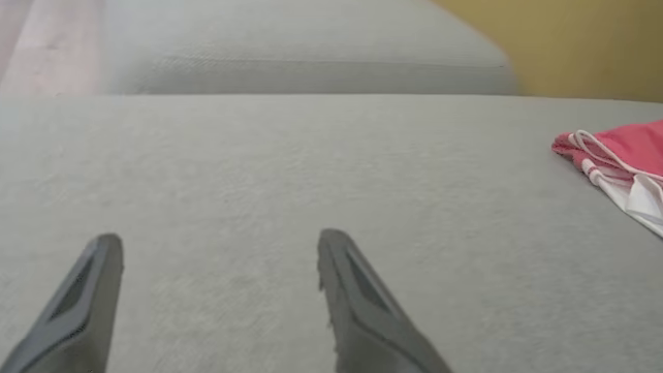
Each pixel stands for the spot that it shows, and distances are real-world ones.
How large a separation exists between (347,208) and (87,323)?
0.729ft

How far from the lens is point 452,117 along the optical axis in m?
0.441

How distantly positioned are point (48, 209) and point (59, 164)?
0.149 feet

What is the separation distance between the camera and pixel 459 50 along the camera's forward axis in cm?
74.9

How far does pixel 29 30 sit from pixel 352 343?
171.9 centimetres

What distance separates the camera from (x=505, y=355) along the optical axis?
23.1cm

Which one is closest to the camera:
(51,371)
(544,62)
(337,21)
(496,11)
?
(51,371)

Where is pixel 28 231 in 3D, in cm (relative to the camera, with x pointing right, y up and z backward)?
(-14.6, -2.2, -22.2)

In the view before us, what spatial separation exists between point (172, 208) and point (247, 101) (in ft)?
0.537

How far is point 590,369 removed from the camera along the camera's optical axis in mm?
238

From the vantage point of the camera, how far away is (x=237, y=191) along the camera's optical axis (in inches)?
11.11

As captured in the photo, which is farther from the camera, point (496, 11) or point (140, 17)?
point (496, 11)

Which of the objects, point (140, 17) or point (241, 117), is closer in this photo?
point (241, 117)

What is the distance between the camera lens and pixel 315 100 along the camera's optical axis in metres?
0.429

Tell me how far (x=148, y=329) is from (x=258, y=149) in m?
0.161

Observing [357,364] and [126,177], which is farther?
[126,177]

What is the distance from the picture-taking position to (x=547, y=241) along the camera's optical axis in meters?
0.306

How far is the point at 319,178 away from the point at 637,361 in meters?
0.175

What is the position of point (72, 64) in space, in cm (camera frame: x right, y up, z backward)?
(-70.6, 34.2, -129.0)

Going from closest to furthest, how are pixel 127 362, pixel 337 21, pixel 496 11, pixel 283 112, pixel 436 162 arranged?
pixel 127 362, pixel 436 162, pixel 283 112, pixel 337 21, pixel 496 11

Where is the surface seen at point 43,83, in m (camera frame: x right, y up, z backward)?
(-0.718, 0.266, -1.163)

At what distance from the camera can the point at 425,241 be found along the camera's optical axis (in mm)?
280

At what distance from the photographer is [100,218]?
0.240 metres
